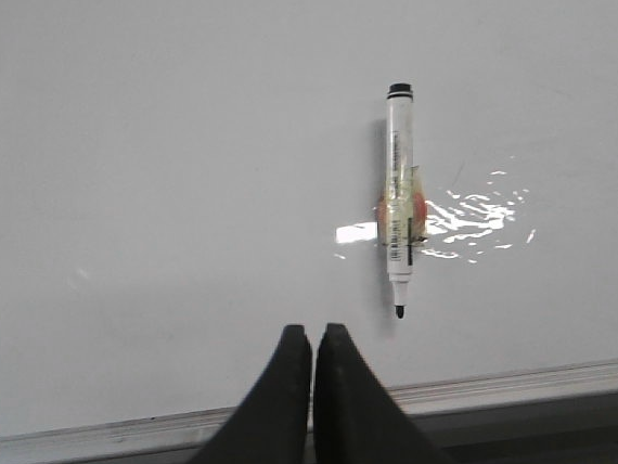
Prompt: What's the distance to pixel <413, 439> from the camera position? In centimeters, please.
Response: 7.5 cm

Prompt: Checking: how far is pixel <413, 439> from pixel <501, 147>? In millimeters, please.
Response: 295 mm

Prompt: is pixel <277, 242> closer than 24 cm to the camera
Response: No

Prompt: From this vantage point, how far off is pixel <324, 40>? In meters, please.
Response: 0.340 m

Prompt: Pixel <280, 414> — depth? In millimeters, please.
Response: 79 mm

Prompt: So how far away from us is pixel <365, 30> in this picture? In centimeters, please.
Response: 34.1 cm

